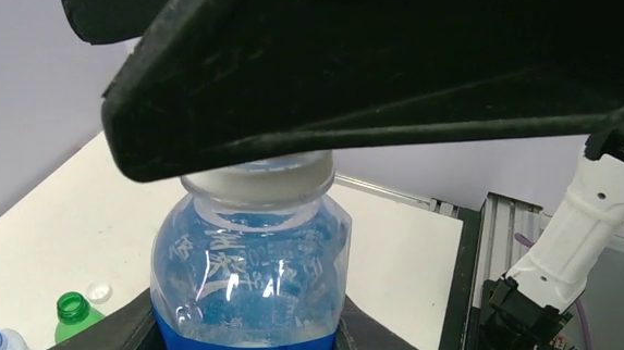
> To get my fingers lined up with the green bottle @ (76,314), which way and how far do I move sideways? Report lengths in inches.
7.4 in to the left
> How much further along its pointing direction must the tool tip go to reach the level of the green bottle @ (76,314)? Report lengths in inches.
5.7 in
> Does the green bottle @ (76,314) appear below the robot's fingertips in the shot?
yes
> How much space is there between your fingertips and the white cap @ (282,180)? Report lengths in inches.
2.6 in
